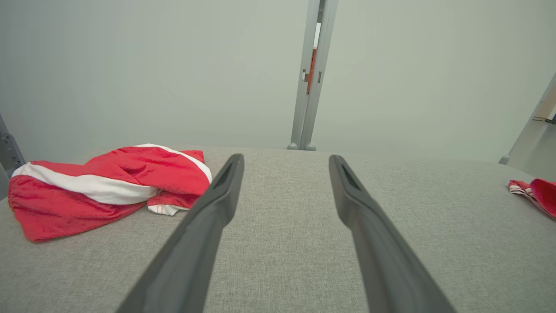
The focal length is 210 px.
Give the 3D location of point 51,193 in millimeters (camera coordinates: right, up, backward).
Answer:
(-260, -51, -230)

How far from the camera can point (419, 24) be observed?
64.1 cm

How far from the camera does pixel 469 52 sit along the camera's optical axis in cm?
69.1

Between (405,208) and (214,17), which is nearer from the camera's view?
(405,208)

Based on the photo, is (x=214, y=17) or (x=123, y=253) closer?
(x=123, y=253)

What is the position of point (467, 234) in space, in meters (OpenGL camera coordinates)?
(0.256, -0.116, -0.274)

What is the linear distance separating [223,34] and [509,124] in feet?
3.877

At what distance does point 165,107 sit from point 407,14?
81.6 cm

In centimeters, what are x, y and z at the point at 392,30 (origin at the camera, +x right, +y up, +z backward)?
(35.4, 36.6, -64.4)

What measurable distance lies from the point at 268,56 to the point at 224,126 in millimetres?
277

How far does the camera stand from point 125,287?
0.185 meters

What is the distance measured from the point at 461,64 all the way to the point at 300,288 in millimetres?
904

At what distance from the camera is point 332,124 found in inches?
30.47

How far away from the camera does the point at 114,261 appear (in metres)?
0.204

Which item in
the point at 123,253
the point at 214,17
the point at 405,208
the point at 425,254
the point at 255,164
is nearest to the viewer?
the point at 123,253

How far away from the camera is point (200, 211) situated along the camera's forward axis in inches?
2.81

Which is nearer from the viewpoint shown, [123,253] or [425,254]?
[123,253]

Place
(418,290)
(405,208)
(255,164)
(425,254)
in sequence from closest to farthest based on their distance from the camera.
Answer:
(418,290)
(425,254)
(405,208)
(255,164)

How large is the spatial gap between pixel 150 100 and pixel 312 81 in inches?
21.02

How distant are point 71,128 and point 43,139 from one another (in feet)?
0.406

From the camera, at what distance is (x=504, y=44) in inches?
27.01

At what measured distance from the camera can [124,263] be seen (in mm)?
203

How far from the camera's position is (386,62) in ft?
2.255
